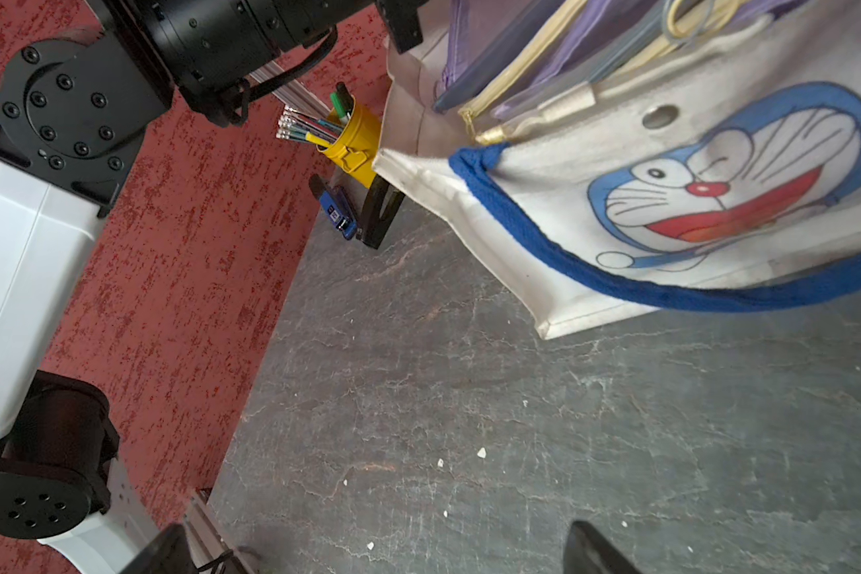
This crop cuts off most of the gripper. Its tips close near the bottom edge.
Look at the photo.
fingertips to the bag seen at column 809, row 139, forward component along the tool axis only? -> 14.2 centimetres
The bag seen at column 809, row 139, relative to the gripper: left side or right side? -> right
